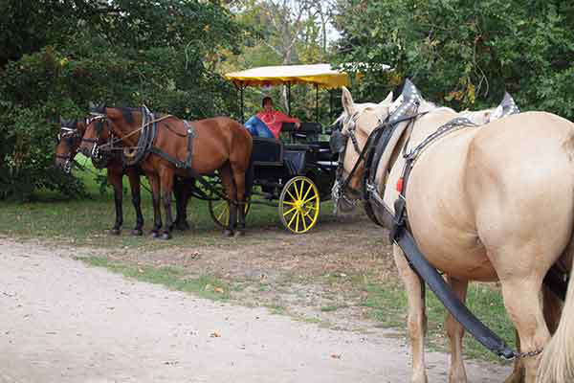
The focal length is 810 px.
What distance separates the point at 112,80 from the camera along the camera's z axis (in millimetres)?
16031

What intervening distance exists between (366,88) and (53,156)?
7.81 metres

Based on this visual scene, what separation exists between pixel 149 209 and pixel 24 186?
2.90m

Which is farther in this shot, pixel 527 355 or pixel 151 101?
pixel 151 101

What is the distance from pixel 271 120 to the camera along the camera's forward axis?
589 inches

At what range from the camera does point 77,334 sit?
6898 millimetres

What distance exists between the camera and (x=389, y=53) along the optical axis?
10820mm

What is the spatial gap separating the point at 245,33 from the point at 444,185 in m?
15.0

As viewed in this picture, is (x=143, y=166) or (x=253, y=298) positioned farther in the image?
(x=143, y=166)

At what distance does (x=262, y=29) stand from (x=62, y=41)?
15.0 ft

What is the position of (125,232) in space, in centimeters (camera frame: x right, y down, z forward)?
(-284, 72, 1431)

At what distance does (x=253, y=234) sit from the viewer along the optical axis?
1437cm

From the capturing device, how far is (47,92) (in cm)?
1605

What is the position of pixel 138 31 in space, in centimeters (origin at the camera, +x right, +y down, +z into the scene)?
(-340, -366, 1859)

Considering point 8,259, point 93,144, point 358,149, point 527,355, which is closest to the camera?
point 527,355

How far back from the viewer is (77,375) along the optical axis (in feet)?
18.5

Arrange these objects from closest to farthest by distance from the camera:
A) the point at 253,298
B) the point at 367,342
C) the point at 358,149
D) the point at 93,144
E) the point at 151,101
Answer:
the point at 358,149 → the point at 367,342 → the point at 253,298 → the point at 93,144 → the point at 151,101

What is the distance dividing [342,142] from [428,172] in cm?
152

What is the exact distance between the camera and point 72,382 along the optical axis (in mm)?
5477

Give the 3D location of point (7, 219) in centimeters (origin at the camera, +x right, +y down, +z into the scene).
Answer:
(-538, 54, 1564)

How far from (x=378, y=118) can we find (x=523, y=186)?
80.0 inches

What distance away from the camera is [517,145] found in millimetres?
3830
